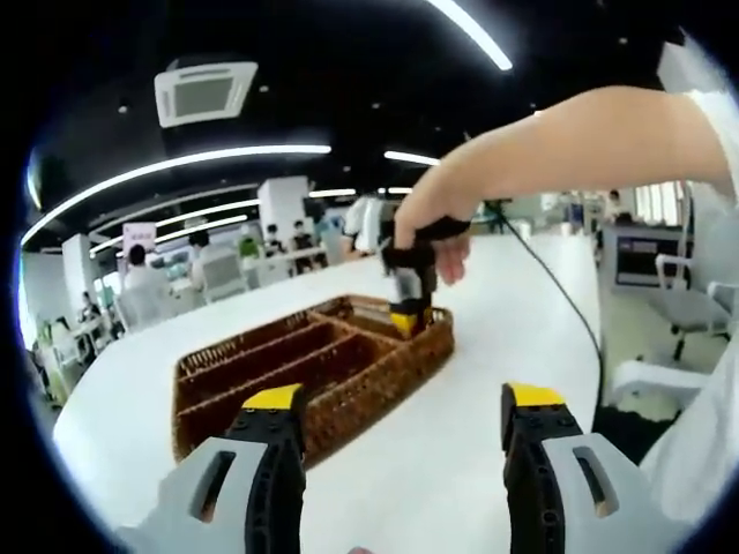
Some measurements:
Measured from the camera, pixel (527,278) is 56.8 cm away.
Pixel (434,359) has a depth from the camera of 27.7 cm.
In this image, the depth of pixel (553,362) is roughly 23.3 cm.
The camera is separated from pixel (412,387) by 24.9 cm.
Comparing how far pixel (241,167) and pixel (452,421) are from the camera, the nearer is pixel (452,421).
